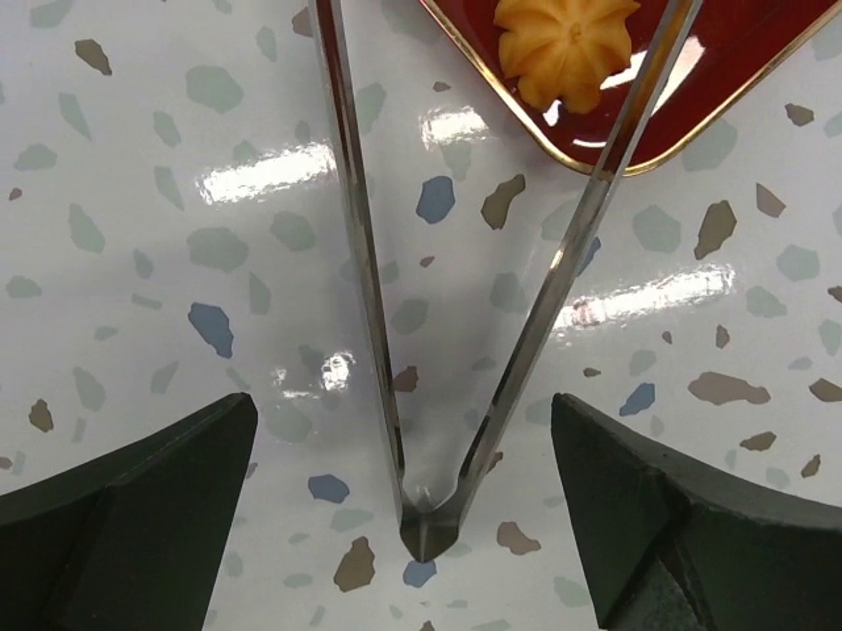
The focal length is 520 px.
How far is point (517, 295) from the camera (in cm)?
17.8
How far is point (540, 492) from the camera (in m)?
0.196
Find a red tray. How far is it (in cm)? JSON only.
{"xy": [741, 38], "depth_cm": 15.6}
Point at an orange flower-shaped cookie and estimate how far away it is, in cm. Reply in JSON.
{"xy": [562, 46], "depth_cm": 14.6}
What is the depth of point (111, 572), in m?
0.080
